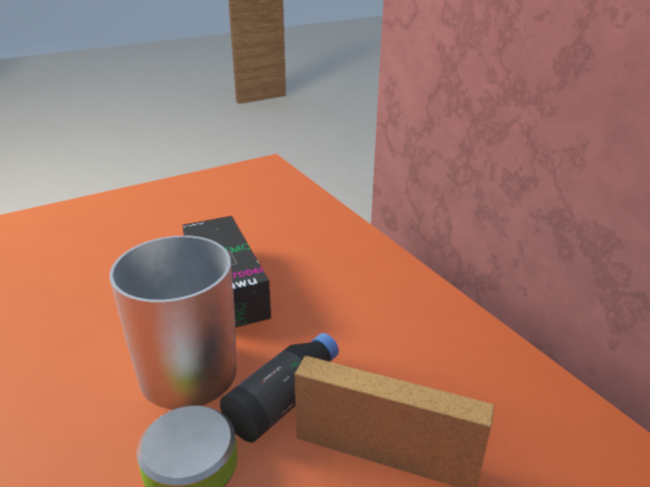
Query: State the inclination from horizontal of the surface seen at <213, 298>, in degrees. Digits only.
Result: 90
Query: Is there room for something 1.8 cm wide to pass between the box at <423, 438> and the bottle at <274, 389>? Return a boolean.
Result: False
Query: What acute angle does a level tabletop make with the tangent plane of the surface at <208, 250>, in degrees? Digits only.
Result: 90
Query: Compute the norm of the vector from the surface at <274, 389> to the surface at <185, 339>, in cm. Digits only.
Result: 9.5
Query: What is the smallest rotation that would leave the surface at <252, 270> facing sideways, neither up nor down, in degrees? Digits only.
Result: 90
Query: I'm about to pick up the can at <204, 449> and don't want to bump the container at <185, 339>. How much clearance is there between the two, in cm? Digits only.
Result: 2.4
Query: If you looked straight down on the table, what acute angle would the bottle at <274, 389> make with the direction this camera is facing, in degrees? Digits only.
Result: 39
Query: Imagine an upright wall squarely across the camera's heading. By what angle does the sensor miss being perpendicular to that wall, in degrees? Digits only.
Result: 58
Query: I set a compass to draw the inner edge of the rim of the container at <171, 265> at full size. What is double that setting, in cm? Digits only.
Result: 10.7
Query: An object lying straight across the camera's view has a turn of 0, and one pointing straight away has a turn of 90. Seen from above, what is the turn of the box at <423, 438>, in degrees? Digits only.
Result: 20
